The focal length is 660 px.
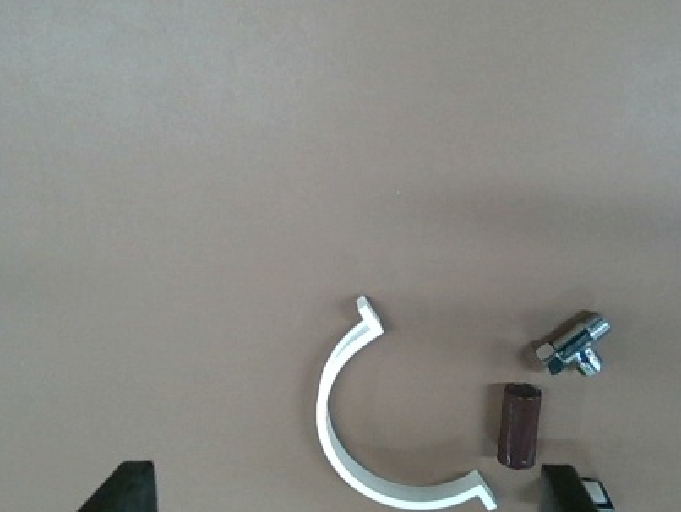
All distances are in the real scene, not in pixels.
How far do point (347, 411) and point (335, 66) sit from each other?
0.26 m

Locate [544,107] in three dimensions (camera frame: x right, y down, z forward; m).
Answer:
(0.150, -0.109, 0.470)

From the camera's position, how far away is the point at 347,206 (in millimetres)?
489

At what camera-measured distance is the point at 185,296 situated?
50.6 centimetres

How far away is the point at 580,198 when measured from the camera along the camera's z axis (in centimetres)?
48.2

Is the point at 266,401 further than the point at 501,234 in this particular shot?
Yes

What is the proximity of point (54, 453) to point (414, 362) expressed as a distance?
11.62 inches

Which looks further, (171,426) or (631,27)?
(171,426)

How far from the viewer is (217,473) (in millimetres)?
536

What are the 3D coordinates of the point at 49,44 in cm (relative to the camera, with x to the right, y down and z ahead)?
(-20.3, -14.8, 47.2)

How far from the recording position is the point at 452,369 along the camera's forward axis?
0.51m

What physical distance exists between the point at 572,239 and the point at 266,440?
0.943ft

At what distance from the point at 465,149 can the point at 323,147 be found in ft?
0.34

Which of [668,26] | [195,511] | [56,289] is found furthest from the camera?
[195,511]

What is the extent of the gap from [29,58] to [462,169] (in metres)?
0.32

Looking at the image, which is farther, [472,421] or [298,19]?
[472,421]

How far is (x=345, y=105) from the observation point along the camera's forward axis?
47.4 cm

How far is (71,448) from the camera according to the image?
21.04 inches

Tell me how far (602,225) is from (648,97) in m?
0.10

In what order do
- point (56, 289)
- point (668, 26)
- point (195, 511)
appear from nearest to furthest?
point (668, 26) < point (56, 289) < point (195, 511)

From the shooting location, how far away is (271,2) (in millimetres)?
461

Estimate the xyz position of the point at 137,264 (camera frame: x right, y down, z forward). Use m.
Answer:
(-0.151, 0.006, 0.502)

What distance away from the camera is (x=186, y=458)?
1.750ft
